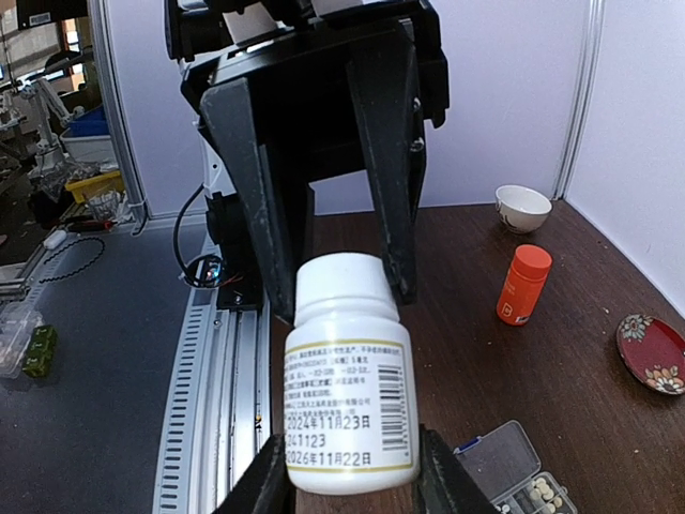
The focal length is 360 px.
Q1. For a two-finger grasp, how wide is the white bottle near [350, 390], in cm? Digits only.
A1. 3.1

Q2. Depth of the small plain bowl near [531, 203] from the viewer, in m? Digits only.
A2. 0.669

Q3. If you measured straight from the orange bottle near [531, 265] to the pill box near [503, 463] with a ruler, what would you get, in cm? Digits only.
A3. 24.0

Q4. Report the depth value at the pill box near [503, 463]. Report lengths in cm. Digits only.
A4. 31.7

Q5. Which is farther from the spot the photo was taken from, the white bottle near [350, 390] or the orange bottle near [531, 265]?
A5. orange bottle

